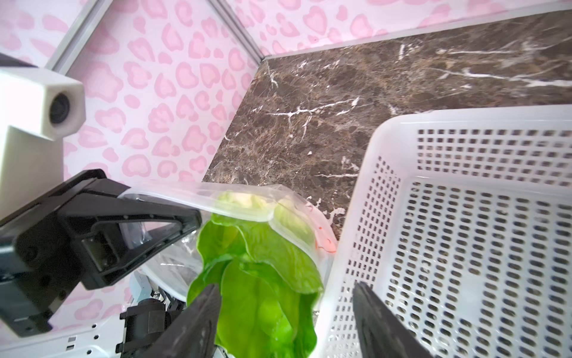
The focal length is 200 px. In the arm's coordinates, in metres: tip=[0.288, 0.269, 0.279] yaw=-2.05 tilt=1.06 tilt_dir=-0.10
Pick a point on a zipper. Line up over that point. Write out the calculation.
Zipper: at (185, 193)
Spot straight below the gripper: (385, 290)
Offset right in the image ≈ -0.089 m
Offset up in the image ≈ 0.067 m
Image right, in the arm's axes = (cos(yaw), sin(yaw)) = (cos(-2.05), sin(-2.05)) = (-0.461, -0.887)
Image up, in the arm's axes = (-sin(yaw), cos(yaw)) = (0.887, -0.461)
Move = offset right × image right + offset up × image up = -0.089 × (-0.461, -0.887) + 0.067 × (0.887, -0.461) = (0.100, 0.048) m
Target = tip + move = (0.288, 0.269) + (0.100, 0.048) = (0.388, 0.317) m
Length of the move = √(0.100² + 0.048²) = 0.111 m
Already lined up (within 0.02 m)? 0.111 ≥ 0.02, so no
